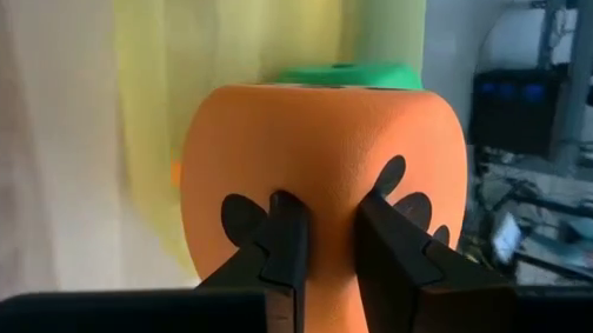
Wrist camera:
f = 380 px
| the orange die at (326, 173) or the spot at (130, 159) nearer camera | The orange die at (326, 173) |
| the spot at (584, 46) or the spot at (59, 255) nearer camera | The spot at (59, 255) |
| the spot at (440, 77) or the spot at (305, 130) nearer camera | The spot at (305, 130) |
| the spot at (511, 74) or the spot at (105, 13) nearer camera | The spot at (105, 13) |
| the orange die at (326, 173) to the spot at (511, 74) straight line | 256.4 cm |
